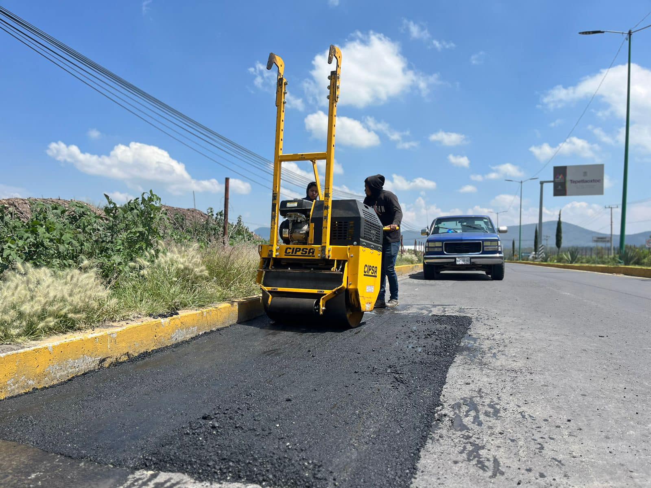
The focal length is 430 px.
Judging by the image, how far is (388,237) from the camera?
6090 mm

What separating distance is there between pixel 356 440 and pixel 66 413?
171 centimetres

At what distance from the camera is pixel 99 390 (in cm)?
288

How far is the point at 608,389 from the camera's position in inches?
115

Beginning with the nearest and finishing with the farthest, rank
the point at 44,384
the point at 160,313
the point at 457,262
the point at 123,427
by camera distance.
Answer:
the point at 123,427 < the point at 44,384 < the point at 160,313 < the point at 457,262

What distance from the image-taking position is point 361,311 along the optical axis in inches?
197

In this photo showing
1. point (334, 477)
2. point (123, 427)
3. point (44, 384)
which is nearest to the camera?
point (334, 477)

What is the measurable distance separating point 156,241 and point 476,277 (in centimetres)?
958

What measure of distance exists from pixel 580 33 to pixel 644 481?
924 inches

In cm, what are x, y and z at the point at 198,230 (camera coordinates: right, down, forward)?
(-310, -32, 1042)

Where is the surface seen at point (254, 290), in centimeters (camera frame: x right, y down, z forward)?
(-104, 68, 620)

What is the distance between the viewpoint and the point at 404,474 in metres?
1.88

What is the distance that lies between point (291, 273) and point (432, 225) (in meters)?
9.30

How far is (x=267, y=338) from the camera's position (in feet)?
14.3

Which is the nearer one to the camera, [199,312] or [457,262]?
[199,312]

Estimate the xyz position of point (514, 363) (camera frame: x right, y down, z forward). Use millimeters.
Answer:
(1545, 982, 3496)

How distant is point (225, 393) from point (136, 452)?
771 mm

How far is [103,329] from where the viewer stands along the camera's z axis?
3521mm

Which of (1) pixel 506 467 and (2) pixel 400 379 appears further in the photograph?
(2) pixel 400 379

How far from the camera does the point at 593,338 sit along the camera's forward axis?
14.4ft

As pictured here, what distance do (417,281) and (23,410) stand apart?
977 cm

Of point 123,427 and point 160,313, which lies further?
point 160,313

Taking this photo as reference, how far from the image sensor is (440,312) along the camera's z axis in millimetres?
5898
